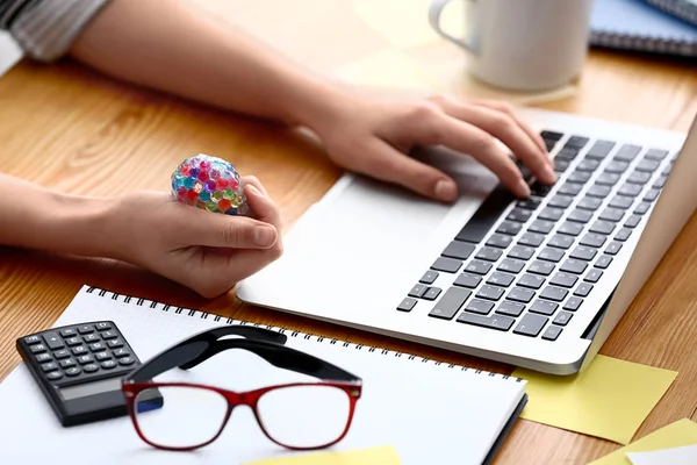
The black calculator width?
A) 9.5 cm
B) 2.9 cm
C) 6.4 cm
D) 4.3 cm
C
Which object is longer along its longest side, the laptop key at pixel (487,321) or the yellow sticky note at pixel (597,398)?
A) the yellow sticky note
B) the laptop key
A
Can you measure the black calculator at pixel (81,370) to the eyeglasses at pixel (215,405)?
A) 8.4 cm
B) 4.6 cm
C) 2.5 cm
A
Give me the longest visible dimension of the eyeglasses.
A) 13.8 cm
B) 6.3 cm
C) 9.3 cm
A
